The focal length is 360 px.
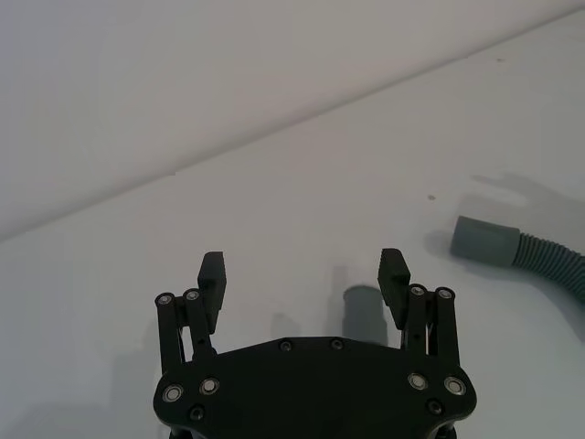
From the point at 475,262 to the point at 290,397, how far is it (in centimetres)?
21.7

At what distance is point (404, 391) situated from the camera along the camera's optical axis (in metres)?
0.094

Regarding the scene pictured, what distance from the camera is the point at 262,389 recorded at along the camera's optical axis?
96 millimetres

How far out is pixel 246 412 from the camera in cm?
9.0

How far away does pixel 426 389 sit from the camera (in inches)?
3.73

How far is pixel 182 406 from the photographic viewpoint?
0.302 feet

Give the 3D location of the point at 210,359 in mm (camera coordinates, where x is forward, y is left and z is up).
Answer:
(105, 24, -40)

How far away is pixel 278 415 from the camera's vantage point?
8.9 cm

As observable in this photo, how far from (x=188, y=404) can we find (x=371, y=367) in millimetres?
50

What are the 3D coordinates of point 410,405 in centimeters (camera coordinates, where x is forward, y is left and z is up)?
(9.1, -3.0, -4.7)

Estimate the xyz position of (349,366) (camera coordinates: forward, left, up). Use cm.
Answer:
(10.2, -1.6, -4.1)

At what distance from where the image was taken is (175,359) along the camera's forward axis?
11.8 cm

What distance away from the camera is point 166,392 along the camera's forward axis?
0.096 metres

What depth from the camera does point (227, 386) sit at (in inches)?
3.80
